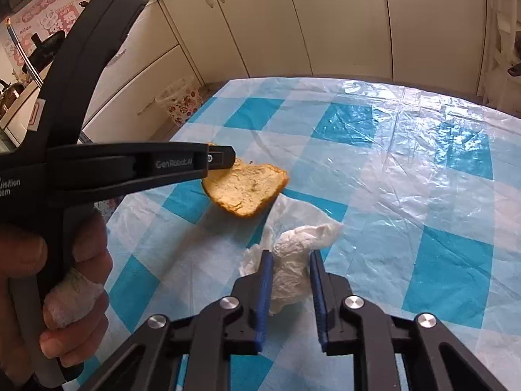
Q1. which direction in depth does the bread travel to get to the crumpled white tissue: farther from the camera or closer to it?
A1. closer

Q2. For grasp planning: is the width of the bread less than 70 millimetres?
A2. yes

Q3. For the bread to reach the crumpled white tissue, which vertical direction in the image does it need to move?
A3. down

